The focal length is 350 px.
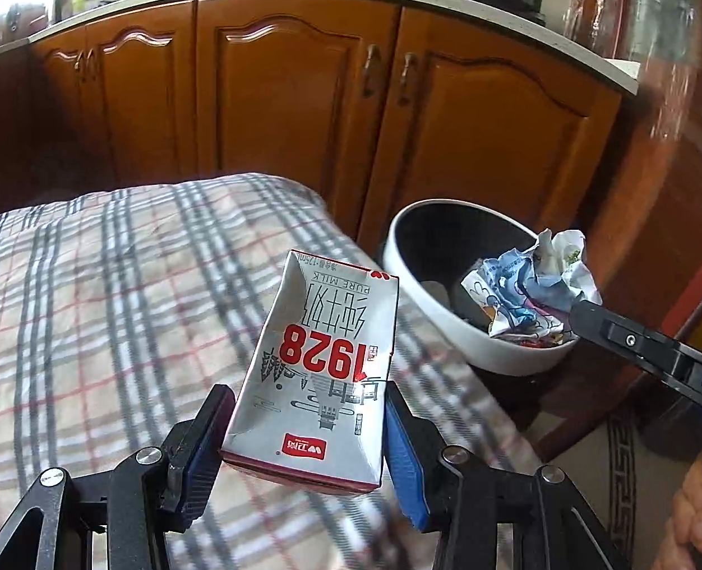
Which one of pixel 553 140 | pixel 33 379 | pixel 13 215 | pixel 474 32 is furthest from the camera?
pixel 553 140

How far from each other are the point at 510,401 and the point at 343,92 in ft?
2.046

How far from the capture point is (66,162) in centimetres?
94.4

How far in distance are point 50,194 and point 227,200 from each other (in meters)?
1.390

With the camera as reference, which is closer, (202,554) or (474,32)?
(202,554)

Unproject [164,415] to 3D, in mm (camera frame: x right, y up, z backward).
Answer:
(-100, -71, -159)

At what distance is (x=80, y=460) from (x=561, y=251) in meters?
0.278

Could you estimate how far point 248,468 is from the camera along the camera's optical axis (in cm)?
8.5

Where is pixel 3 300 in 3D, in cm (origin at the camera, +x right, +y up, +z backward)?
(-28.3, -0.8, -17.6)

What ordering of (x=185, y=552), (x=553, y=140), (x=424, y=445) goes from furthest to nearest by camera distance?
(x=553, y=140)
(x=185, y=552)
(x=424, y=445)

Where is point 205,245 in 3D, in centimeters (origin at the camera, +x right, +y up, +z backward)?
(-11.7, 3.3, -26.3)

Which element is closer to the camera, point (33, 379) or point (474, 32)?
point (33, 379)

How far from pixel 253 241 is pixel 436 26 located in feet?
1.790

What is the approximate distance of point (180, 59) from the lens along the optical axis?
2.086 feet

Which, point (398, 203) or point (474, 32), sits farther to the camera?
point (398, 203)

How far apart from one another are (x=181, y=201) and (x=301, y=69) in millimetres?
479

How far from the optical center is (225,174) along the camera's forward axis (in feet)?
2.695

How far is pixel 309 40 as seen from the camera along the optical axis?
563mm

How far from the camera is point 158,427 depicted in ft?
0.502

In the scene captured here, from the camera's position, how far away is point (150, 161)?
33.71 inches

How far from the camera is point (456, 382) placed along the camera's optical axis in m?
0.201

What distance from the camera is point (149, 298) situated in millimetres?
216

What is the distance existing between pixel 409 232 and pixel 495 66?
1.468ft
